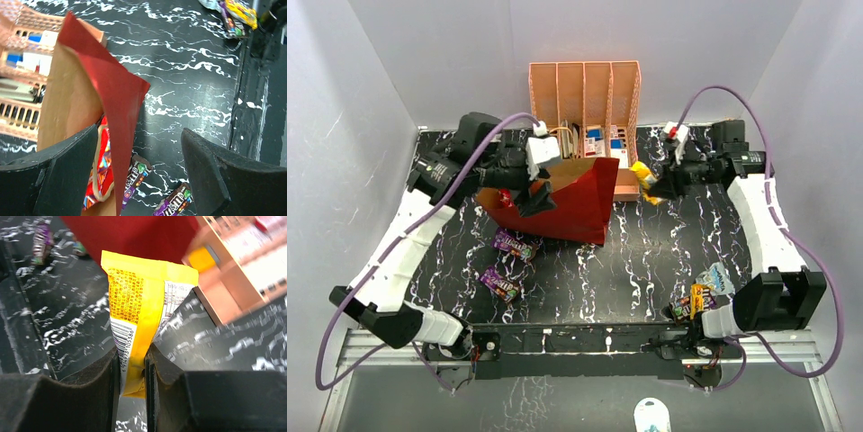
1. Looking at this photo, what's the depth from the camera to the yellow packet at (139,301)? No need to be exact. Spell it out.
Eleven centimetres.
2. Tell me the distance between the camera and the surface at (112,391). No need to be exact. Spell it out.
Nine centimetres.
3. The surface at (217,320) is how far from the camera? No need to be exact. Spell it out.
Thirty-five centimetres.
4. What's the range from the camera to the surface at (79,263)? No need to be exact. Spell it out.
Forty-five centimetres.
